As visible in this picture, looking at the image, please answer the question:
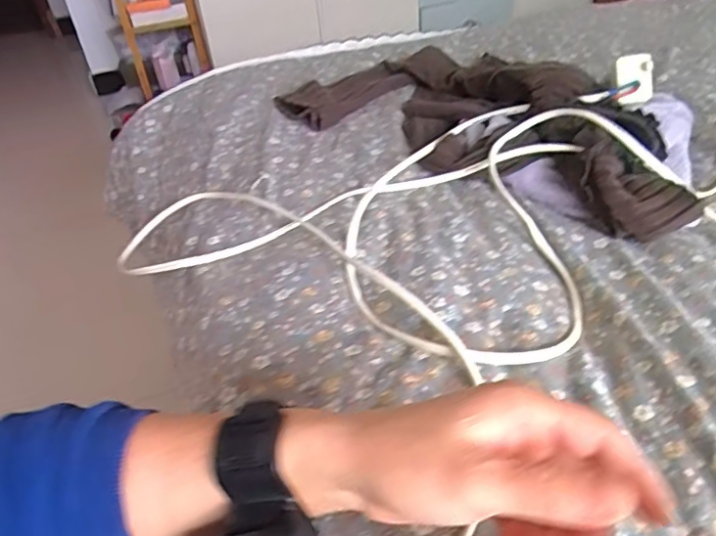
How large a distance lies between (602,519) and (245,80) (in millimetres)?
835

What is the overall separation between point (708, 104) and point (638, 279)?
380 mm

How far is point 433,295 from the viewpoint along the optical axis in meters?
0.47

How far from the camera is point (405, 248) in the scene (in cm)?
52.8

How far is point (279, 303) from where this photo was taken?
477 millimetres

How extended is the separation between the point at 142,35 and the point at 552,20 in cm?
198.7

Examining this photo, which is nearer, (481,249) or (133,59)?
(481,249)

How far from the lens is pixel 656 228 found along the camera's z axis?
51.7 centimetres

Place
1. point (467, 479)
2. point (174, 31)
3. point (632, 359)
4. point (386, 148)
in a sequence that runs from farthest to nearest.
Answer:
point (174, 31), point (386, 148), point (632, 359), point (467, 479)

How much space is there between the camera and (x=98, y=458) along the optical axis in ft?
0.97

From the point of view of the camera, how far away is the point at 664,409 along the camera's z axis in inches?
15.07

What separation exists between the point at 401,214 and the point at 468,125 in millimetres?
180

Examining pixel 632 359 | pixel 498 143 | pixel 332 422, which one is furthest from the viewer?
pixel 498 143

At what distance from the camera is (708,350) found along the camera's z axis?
1.367ft

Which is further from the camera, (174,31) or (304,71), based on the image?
(174,31)

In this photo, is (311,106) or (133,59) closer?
(311,106)

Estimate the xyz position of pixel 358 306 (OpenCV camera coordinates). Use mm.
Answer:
(0, 32, 480)

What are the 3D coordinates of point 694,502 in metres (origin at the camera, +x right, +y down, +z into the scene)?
(0.196, 0.137, 0.333)

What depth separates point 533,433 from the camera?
249 mm

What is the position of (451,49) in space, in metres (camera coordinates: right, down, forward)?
(0.157, -0.369, 0.967)

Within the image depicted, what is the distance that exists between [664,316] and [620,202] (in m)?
0.12

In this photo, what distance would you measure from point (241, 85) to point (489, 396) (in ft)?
2.45

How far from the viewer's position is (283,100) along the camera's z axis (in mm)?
778
